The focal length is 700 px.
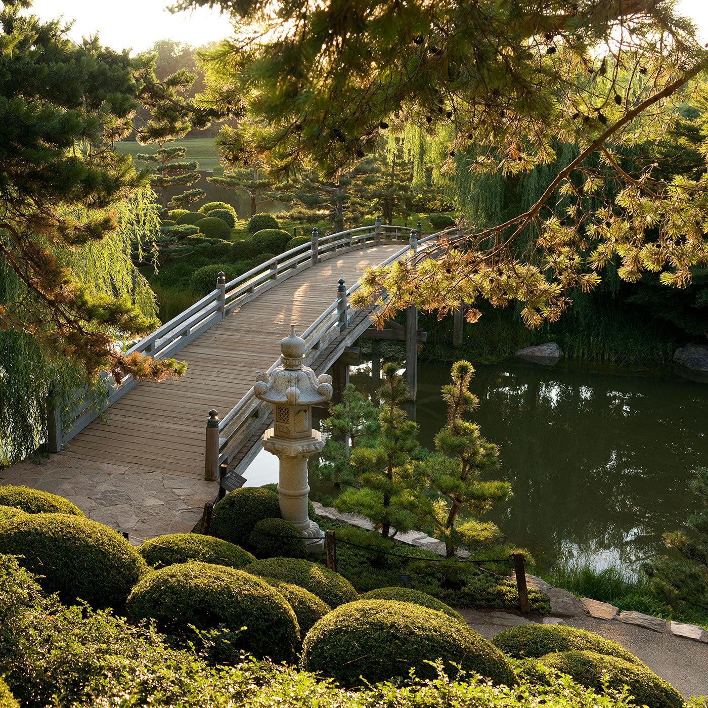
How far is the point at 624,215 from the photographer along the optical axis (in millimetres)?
5969

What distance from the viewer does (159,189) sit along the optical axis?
3803 centimetres

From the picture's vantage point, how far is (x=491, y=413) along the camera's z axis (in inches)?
619

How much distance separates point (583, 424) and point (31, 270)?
459 inches

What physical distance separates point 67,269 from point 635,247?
15.8ft

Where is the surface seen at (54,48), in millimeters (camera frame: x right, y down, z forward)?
(-2622, -2671, 6102)

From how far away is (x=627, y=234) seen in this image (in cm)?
574

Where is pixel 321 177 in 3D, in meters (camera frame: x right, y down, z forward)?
(-0.19, -1.03, 4.08)

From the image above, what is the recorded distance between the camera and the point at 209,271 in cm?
2133

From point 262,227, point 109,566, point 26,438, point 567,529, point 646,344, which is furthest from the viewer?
point 262,227

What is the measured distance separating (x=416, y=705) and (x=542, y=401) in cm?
1415

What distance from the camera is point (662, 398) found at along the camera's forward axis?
16500 mm

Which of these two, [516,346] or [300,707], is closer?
[300,707]

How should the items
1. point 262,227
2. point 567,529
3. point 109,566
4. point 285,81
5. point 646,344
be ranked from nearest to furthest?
point 285,81, point 109,566, point 567,529, point 646,344, point 262,227

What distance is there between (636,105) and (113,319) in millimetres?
4340

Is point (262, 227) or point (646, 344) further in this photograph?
point (262, 227)

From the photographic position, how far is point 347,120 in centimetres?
393

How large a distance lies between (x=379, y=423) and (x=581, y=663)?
5.04 m

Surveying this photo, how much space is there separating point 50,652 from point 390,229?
22.8m

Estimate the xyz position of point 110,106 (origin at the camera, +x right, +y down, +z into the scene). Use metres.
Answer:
(-2.01, -2.04, 5.76)

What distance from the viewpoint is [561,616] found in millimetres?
6852

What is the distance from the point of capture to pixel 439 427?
14641 millimetres

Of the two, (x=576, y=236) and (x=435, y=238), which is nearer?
(x=576, y=236)
